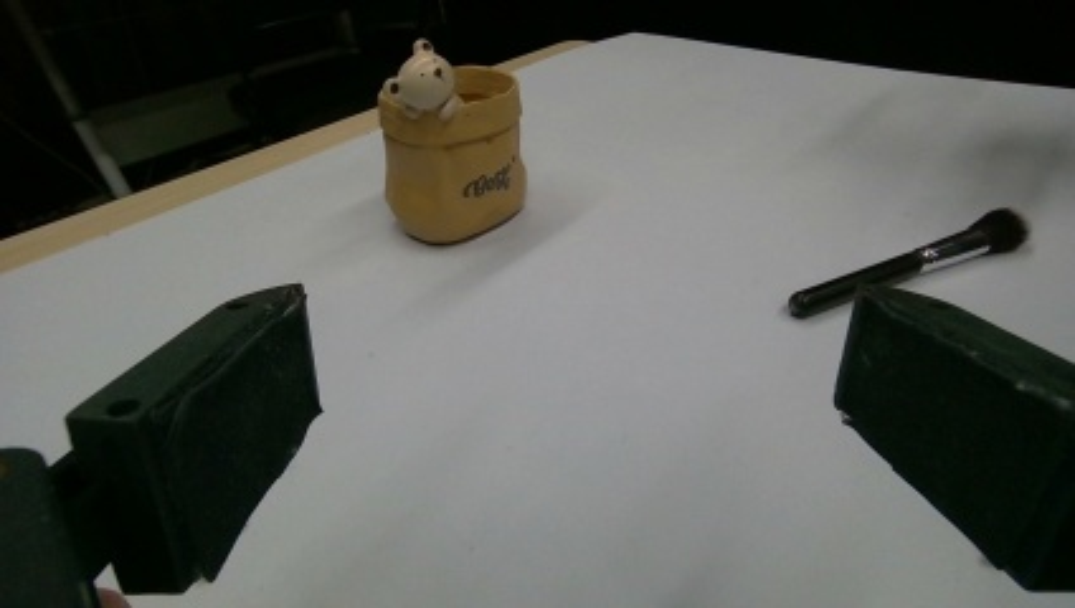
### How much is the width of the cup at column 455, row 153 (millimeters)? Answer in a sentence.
The estimated width of the cup at column 455, row 153 is 72 mm.

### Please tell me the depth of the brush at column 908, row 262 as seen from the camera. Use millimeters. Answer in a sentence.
The brush at column 908, row 262 sits 266 mm from the camera.

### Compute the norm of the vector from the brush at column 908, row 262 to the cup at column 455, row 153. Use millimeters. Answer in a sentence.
Taking depth into account, the brush at column 908, row 262 and the cup at column 455, row 153 are 231 mm apart.

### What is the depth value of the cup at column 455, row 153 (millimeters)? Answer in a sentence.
Relative to the camera, the cup at column 455, row 153 sits at a depth of 283 mm.

